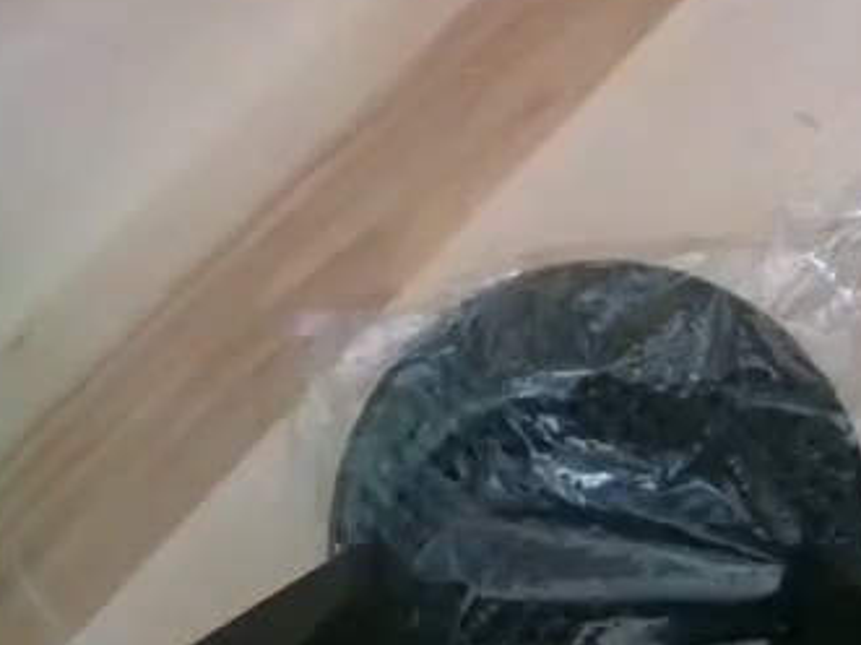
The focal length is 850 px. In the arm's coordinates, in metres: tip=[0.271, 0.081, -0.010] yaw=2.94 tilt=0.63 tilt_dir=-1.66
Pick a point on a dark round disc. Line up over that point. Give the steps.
Dark round disc: pixel (602, 492)
Where the gripper would land: (606, 585)
Offset right in the picture ≈ -0.001 m
Offset up in the picture ≈ 0.009 m
Picture right, in the arm's axes = (cos(yaw), sin(yaw)) = (cos(2.94), sin(2.94)) = (-0.980, 0.200)
Picture up, in the arm's axes = (-sin(yaw), cos(yaw)) = (-0.200, -0.980)
Move = offset right * picture right + offset up * picture up = -0.001 * (-0.980, 0.200) + 0.009 * (-0.200, -0.980) = (-0.001, -0.009) m
Goal = tip + move = (0.271, 0.081) + (-0.001, -0.009) = (0.270, 0.072) m
Distance to move = sqrt((-0.001)^2 + (-0.009)^2) = 0.009 m
Lined up already (within 0.02 m)? 0.009 < 0.02, so yes
